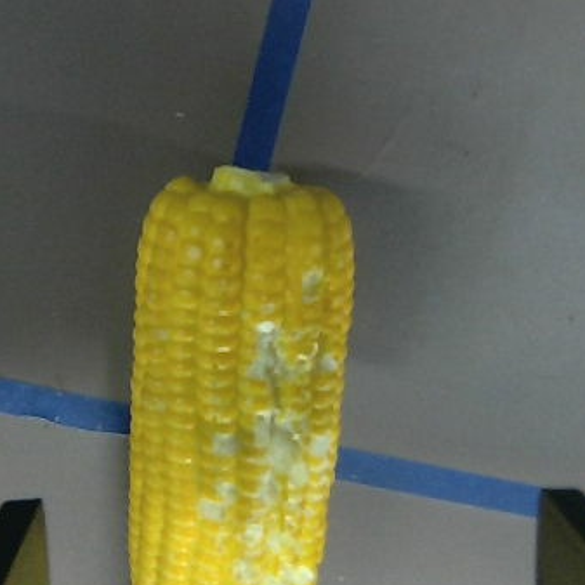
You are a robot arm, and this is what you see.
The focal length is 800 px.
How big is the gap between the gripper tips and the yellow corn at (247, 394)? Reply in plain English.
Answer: The yellow corn at (247, 394) is located 1.1 inches from the end effector's fingertips.
